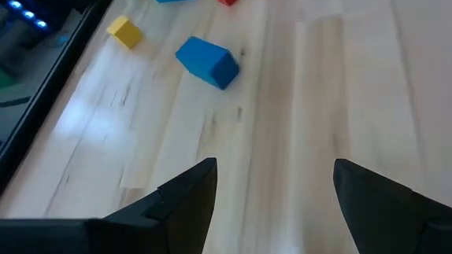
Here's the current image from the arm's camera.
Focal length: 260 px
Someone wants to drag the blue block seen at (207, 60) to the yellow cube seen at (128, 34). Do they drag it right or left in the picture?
left
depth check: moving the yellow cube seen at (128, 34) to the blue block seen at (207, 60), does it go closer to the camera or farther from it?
closer
